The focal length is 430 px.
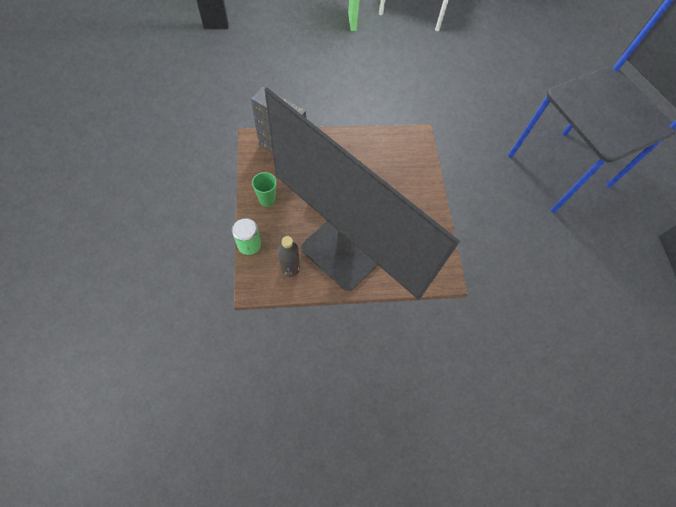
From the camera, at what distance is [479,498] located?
5.450 feet

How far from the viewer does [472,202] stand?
2.232m

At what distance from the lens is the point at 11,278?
6.327 ft

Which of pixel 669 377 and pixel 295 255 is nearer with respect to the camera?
pixel 295 255

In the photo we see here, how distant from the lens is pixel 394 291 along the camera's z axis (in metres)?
1.331

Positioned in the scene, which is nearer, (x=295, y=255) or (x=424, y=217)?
(x=424, y=217)

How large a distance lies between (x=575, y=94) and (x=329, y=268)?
1481mm

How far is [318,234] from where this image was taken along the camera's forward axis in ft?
4.553

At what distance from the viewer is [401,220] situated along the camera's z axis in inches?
37.81

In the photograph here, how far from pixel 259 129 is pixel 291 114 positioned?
1.590 ft

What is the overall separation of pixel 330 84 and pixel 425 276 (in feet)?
5.952

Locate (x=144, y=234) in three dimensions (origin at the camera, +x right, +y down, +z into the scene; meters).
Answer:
(-0.921, -0.090, 2.054)

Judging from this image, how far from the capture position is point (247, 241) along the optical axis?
1.266 m

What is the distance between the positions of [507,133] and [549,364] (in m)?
1.281

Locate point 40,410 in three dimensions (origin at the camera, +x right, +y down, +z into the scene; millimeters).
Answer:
(-1173, 619, 1709)

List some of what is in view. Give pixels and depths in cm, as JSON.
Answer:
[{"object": "monitor", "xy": [354, 209], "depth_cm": 108.9}, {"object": "can", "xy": [247, 236], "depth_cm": 126.0}, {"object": "bottle", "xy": [289, 257], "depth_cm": 120.9}, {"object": "cup", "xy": [264, 185], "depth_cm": 141.5}]

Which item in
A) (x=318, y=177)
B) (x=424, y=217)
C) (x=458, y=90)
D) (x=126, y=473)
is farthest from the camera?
(x=458, y=90)

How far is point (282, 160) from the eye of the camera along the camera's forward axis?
3.966 ft
